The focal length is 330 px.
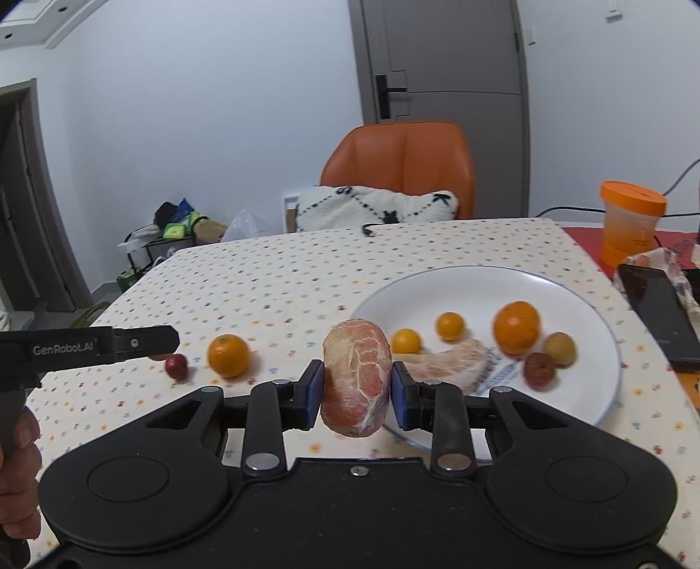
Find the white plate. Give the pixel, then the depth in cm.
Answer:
(604, 333), 19.7 cm

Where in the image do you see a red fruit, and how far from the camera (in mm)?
[176,366], 257 mm

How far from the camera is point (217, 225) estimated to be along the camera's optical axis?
5.677 feet

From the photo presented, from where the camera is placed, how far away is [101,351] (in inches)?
4.74

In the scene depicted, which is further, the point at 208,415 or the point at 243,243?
the point at 243,243

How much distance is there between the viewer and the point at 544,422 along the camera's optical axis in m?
0.071

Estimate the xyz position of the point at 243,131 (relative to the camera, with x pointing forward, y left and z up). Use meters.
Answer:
(1.588, 0.644, 0.875)

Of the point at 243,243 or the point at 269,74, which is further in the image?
the point at 269,74

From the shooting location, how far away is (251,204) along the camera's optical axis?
5.906 ft

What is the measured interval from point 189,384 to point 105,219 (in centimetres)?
250.5

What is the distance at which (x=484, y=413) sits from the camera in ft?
0.283

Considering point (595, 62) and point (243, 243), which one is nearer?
point (243, 243)

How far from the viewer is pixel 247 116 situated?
1543mm

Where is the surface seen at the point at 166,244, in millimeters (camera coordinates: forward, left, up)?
(1805, 1223, 283)

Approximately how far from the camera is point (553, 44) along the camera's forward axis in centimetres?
91.7

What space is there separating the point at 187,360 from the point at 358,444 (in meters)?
0.197

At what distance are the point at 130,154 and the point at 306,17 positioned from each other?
1.411 metres

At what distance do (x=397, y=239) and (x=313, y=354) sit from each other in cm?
26.4

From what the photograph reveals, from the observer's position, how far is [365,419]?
11.5 centimetres
